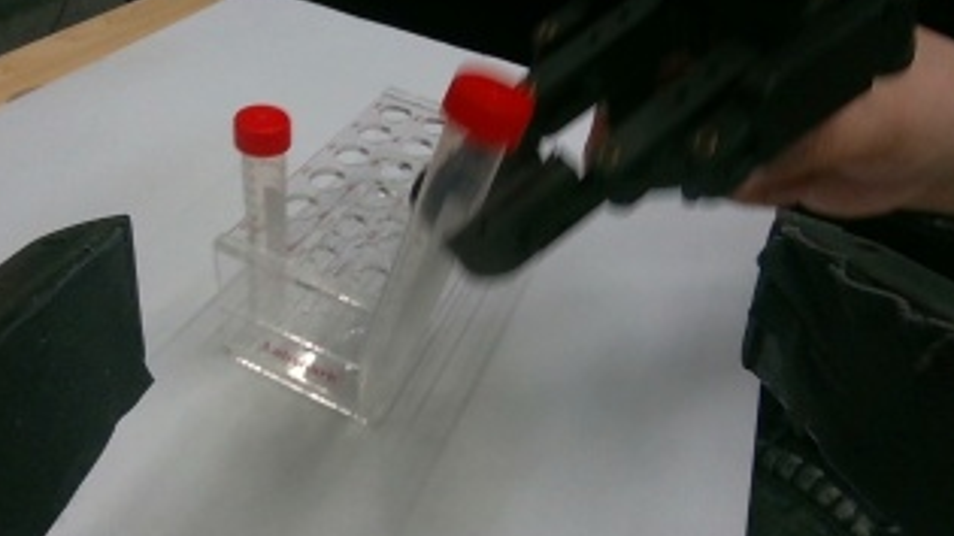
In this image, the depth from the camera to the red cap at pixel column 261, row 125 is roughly 23cm.
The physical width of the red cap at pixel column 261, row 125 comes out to 2cm.
